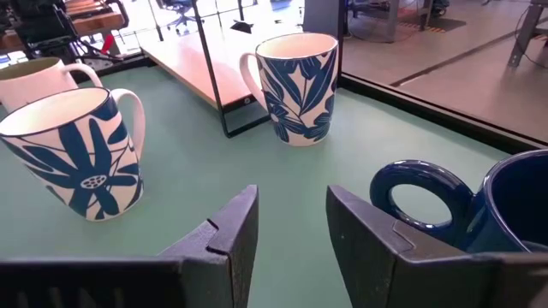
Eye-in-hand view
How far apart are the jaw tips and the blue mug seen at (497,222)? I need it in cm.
8.2

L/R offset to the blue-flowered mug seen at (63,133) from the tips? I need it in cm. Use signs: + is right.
-16.5

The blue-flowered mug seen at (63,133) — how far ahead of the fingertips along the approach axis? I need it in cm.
10.0

